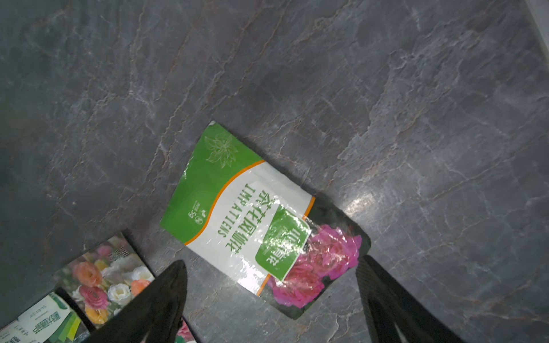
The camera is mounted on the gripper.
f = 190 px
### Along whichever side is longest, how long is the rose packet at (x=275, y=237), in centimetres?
14.6

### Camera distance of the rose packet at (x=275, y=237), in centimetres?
15.2

